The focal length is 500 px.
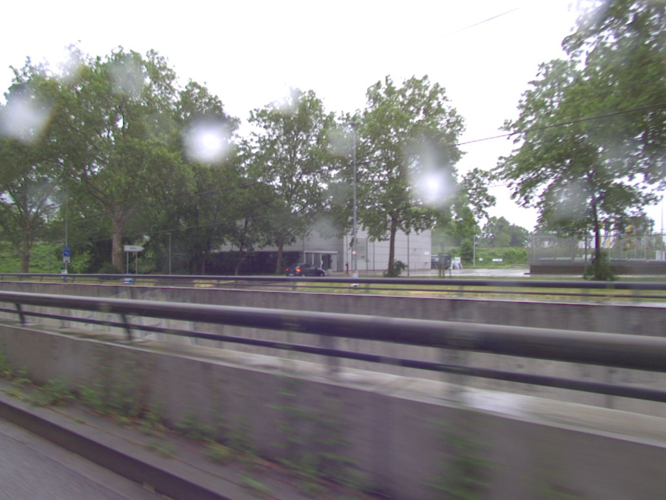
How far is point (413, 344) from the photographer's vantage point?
37.1 ft

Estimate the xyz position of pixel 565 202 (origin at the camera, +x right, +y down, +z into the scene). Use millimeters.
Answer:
(16406, -3280, 36598)

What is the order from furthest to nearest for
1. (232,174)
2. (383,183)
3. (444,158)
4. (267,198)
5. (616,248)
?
1. (267,198)
2. (232,174)
3. (616,248)
4. (383,183)
5. (444,158)

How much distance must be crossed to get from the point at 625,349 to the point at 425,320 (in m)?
3.75

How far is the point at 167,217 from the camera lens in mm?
54213

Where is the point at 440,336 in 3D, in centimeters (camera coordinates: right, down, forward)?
(230, 181, 1096)

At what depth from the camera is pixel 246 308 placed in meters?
14.5

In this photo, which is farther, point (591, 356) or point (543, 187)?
point (543, 187)

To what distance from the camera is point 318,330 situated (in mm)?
12895

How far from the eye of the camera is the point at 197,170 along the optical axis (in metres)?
39.4

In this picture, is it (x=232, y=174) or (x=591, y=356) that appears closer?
(x=591, y=356)

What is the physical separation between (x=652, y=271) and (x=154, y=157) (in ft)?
132

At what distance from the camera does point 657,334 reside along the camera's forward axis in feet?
28.4

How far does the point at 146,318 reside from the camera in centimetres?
1747

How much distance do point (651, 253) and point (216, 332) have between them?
40148 mm

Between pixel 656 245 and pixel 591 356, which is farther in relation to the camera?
pixel 656 245

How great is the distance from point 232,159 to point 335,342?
4440cm

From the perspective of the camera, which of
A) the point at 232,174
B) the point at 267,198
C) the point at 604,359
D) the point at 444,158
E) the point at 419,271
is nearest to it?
the point at 604,359

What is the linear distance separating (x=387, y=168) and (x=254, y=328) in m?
28.0

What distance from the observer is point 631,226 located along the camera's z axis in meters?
35.0

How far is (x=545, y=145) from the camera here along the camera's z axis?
32.0m

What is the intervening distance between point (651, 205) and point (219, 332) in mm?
33583

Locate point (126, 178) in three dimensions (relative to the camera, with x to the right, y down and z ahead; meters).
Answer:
(-16.11, -5.40, 38.53)
